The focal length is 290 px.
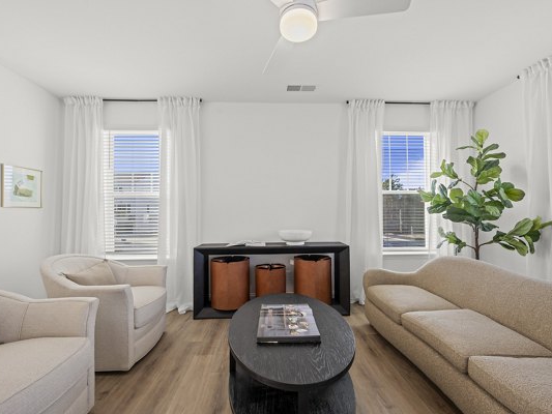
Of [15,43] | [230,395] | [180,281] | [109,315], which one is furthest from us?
[180,281]

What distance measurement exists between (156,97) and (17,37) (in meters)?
1.45

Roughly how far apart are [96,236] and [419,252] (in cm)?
433

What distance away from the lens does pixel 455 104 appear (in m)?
3.85

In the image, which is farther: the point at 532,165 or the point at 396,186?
the point at 396,186

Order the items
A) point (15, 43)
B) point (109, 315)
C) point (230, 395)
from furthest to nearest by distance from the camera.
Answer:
point (15, 43) > point (109, 315) > point (230, 395)

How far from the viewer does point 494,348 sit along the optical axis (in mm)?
1576

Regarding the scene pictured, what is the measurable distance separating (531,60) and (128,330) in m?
4.44

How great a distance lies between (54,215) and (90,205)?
465 millimetres

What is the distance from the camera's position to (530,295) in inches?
72.3

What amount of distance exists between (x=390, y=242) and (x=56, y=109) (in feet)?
15.8

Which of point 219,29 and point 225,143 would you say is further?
point 225,143

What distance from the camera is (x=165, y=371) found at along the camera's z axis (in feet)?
7.18

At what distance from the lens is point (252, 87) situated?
3.41 m

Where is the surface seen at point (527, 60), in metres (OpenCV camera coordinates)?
(2.53, -1.47, 2.82)

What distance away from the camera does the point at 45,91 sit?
3.52 meters

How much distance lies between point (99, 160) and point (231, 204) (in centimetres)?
179

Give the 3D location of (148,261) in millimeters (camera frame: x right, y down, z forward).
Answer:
(-1710, 731, 3874)

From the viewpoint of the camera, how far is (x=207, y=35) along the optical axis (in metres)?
2.41

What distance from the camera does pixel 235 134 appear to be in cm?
391

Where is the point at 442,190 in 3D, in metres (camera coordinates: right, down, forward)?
(1.97, -0.19, 3.32)

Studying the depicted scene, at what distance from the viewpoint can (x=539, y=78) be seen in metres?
2.90

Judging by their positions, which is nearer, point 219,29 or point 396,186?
point 219,29
